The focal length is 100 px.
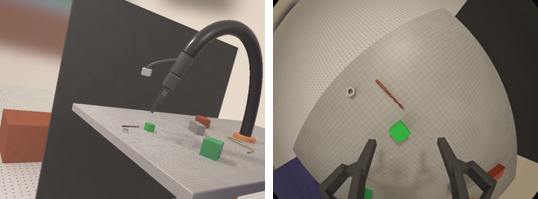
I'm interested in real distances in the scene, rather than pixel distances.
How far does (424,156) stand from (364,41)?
106.4 centimetres

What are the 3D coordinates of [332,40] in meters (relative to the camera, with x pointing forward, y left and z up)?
(0.800, 0.843, 0.681)

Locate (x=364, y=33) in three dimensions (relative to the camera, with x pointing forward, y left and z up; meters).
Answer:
(0.838, 0.435, 0.693)

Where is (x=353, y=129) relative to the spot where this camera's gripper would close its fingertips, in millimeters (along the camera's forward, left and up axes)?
(64, 99, -10)

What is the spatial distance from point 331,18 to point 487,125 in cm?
183.4

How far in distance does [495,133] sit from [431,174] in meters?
0.22

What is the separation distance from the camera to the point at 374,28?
848 mm

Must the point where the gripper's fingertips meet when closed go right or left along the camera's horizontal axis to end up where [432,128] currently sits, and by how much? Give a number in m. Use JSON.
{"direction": "right", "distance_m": 0.050}

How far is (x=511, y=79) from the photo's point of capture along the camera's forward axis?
285 mm

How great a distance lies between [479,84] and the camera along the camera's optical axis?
0.19 m

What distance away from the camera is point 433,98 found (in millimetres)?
181

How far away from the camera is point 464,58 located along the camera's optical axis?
0.620ft

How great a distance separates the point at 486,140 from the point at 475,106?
0.12 meters

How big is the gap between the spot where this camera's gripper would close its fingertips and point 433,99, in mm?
104

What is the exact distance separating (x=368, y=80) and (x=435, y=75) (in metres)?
0.12

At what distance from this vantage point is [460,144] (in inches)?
7.38

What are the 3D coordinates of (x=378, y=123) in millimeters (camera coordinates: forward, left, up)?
(171, 49, -43)

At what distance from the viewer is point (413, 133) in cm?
17.7

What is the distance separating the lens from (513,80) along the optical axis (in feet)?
0.92

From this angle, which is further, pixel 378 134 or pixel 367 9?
pixel 367 9

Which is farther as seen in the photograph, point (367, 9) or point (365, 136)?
point (367, 9)

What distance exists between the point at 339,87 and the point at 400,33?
0.533ft

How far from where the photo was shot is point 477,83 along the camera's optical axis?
0.630 ft

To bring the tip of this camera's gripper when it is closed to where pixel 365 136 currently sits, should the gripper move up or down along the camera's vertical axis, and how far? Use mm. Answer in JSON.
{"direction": "down", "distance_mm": 22}
